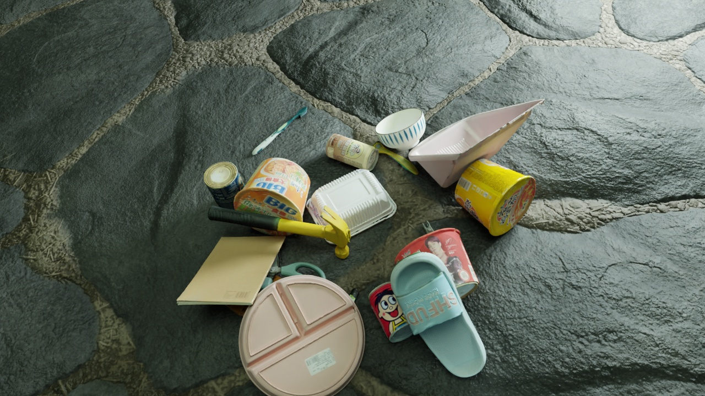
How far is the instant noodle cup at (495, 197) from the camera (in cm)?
102.9
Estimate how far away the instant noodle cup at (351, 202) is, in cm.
109.7
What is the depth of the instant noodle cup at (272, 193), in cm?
108.2
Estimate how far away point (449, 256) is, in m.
0.889
